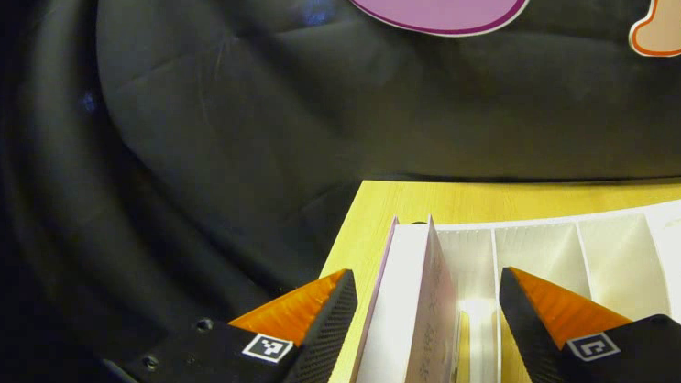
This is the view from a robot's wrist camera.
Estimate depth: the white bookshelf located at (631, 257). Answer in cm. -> approx. 18.5 cm
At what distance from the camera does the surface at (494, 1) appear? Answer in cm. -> approx. 17.9 cm
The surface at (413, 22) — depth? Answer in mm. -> approx. 257 mm
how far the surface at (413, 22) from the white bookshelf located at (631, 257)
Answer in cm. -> approx. 37.8 cm
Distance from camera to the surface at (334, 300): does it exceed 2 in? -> yes
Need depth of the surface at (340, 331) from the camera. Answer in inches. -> approx. 4.9 in
